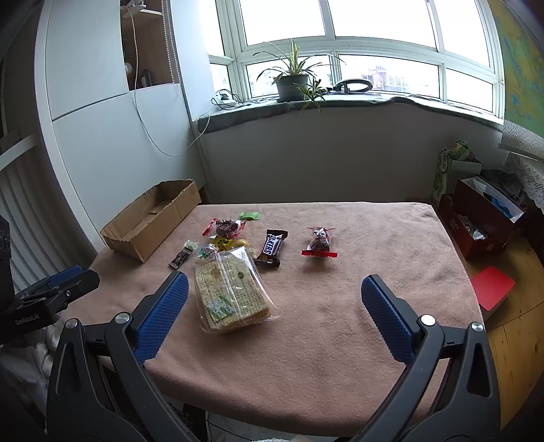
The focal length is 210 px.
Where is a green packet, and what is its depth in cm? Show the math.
Location: (246, 215)
Edges: (239, 216), (260, 216)
Size in pixels = 260 - 239 = 21 px
Physical size ≈ 4.8 cm
Distance from the camera = focal length × physical size / size in pixels = 210 × 4.8 / 21 = 48.0 cm
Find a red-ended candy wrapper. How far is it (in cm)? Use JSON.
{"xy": [318, 247], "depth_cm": 31.9}
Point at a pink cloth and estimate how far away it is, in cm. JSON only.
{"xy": [316, 369], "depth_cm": 18.4}
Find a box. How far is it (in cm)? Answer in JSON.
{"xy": [129, 227], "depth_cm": 48.5}
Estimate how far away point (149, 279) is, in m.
0.332
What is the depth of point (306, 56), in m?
1.172
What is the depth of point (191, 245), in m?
0.393
